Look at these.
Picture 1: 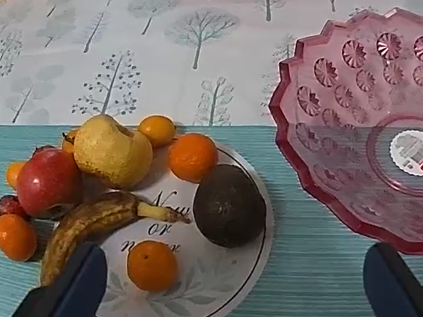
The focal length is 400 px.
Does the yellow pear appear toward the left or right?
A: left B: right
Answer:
A
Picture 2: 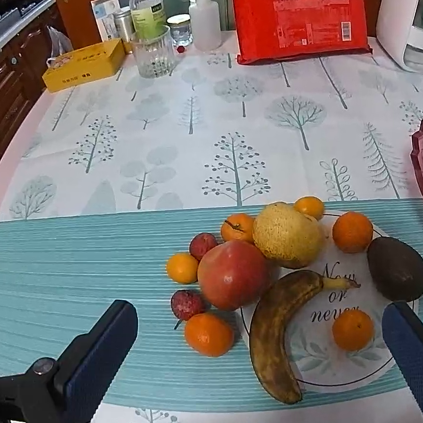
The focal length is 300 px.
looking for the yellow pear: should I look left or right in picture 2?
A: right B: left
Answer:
A
